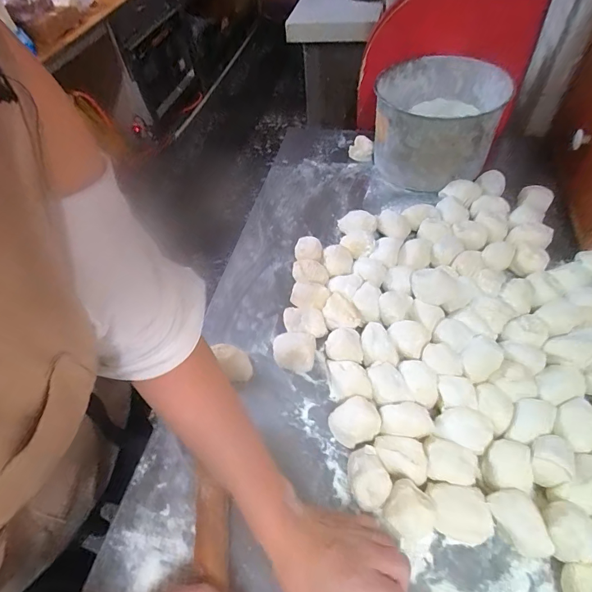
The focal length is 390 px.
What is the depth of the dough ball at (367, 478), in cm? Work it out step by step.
Endpoints: (368, 445), (368, 512)
Physical size ~ 6.9 cm
Size in the image = 512 - 445 = 67 px
Distance from the camera = focal length * physical size / size in the image = 390 * 6.9 / 67 = 40.2 cm
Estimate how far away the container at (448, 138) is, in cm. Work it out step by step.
Endpoints: (374, 93), (513, 93)
Physical size ~ 23.4 cm
Size in the image = 513 - 374 = 139 px
Distance from the camera = focal length * physical size / size in the image = 390 * 23.4 / 139 = 65.7 cm
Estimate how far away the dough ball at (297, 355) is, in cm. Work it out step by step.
Endpoints: (272, 352), (315, 352)
Physical size ~ 5.6 cm
Size in the image = 315 - 272 = 43 px
Distance from the camera = focal length * physical size / size in the image = 390 * 5.6 / 43 = 50.8 cm
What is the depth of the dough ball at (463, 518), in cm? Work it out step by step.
Endpoints: (434, 523), (494, 523)
Physical size ~ 5.7 cm
Size in the image = 494 - 434 = 60 px
Distance from the camera = focal length * physical size / size in the image = 390 * 5.7 / 60 = 37.0 cm
